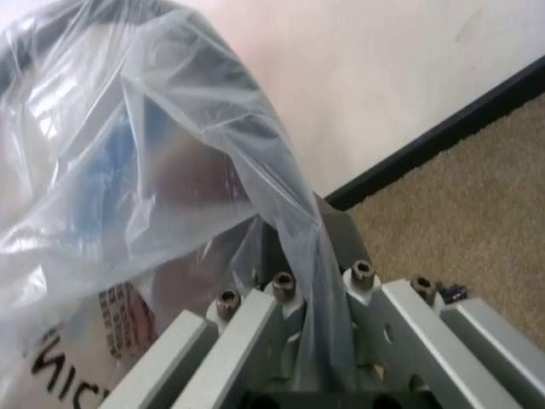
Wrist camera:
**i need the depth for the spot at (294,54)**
The spot at (294,54) sits about 33.9 centimeters away.

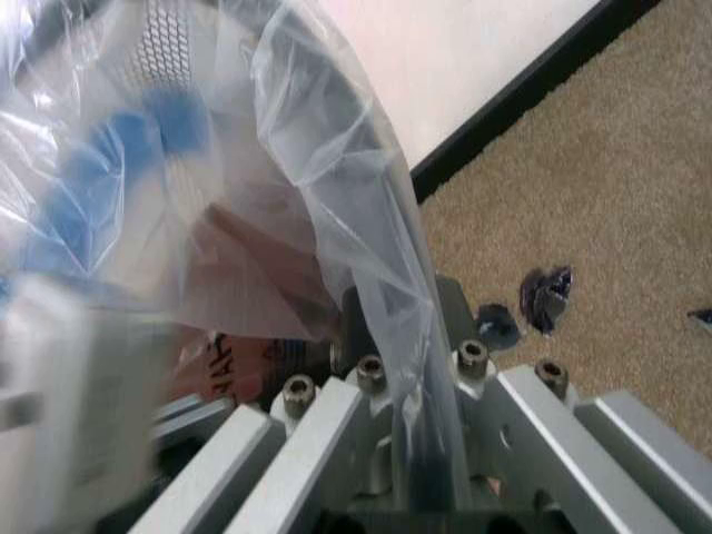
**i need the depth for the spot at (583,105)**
The spot at (583,105) sits about 44.0 centimeters away.

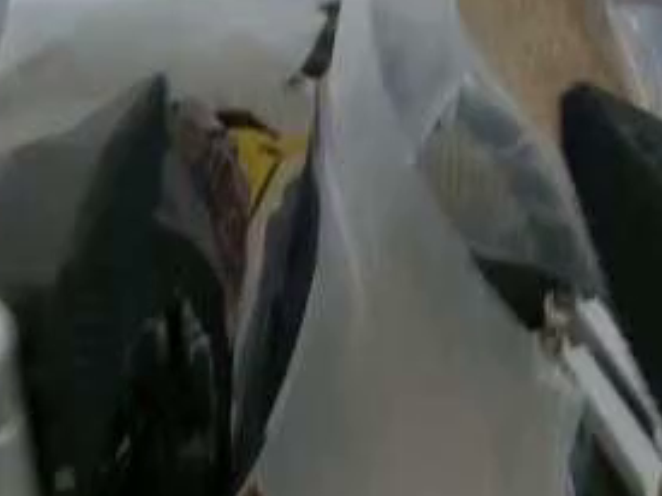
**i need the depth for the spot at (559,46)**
The spot at (559,46) sits about 68.1 centimeters away.

